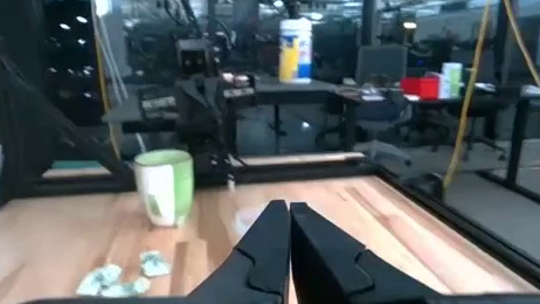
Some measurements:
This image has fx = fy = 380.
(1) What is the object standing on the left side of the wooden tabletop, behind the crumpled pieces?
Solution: It is a green and white cup.
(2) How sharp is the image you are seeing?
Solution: Somewhat blurry and low resolution.
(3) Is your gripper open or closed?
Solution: It looks closed or nearly closed.
(4) Please report the distance between the lens and the green cup at pixel <164, 187>. I need it in meters.
Solution: approximately 0.6 m
